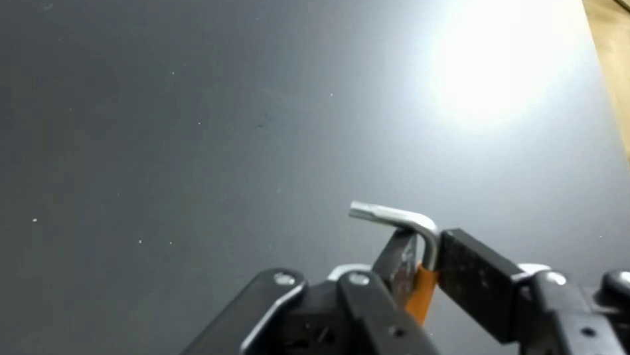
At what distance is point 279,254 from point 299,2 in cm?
28.5

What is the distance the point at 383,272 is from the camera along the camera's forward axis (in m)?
0.132

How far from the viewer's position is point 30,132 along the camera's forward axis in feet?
1.278

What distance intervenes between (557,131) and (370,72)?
223mm

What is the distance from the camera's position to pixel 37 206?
0.363 metres

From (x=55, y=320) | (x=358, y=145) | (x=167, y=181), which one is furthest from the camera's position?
(x=358, y=145)

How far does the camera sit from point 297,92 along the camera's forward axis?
0.470 meters

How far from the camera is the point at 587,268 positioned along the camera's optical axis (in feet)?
1.482

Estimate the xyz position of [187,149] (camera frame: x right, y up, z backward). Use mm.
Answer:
(-106, 23, -414)

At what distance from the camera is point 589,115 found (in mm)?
559

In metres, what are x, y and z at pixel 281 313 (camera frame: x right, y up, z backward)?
(-0.008, -0.031, -0.111)

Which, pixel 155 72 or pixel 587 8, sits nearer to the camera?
pixel 155 72

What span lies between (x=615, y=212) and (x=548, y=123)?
0.118 meters

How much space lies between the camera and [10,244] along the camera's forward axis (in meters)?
0.347

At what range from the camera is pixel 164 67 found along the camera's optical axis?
449 millimetres

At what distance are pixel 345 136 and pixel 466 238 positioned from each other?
314mm

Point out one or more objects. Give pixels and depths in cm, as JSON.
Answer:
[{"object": "hex key", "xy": [421, 292], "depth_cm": 11.8}]

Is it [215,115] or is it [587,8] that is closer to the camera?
[215,115]
